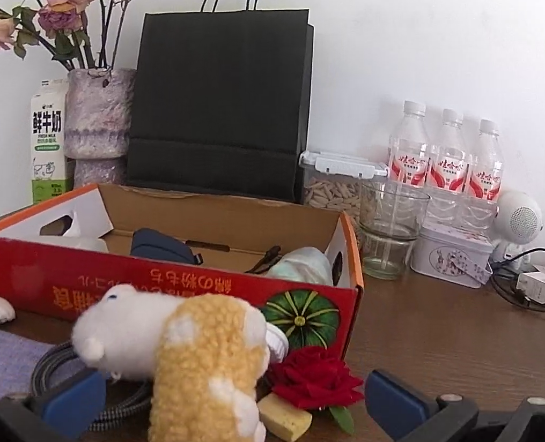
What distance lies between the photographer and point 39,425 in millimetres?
63

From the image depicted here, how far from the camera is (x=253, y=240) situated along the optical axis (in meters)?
0.50

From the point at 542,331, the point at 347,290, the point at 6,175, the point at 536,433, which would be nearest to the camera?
the point at 536,433

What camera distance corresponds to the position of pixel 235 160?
1.793 ft

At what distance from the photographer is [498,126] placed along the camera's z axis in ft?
1.75

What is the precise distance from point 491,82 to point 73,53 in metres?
0.66

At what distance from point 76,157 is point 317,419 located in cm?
53.6

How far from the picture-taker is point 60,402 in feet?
0.28

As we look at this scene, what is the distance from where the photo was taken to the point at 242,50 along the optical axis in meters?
0.51

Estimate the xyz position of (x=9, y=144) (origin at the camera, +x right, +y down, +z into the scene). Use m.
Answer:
(-0.580, -0.195, 0.748)

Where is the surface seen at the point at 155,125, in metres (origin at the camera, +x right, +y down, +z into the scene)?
(-0.169, -0.144, 0.560)

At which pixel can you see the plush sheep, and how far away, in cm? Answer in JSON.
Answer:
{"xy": [206, 373], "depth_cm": 18.2}

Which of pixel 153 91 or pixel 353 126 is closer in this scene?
pixel 153 91

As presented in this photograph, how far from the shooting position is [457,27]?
1.762ft

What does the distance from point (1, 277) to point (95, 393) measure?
0.27 metres

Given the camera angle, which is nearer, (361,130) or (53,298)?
(53,298)

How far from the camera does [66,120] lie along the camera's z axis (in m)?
0.58

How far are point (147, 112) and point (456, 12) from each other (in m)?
0.51
